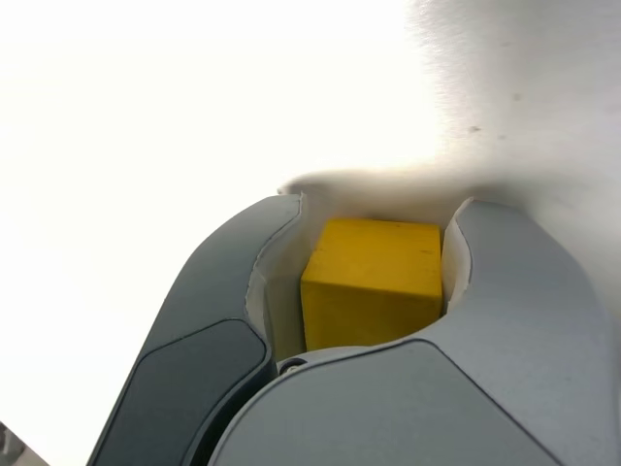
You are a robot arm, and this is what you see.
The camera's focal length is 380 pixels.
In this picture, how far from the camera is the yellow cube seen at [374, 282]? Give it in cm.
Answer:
10.9
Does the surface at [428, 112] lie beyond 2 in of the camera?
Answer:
yes
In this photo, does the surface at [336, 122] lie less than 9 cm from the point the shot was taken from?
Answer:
no
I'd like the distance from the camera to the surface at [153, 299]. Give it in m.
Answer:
0.206
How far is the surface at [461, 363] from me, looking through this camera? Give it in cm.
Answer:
6.1
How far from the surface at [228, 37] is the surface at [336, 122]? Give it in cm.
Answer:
4.5
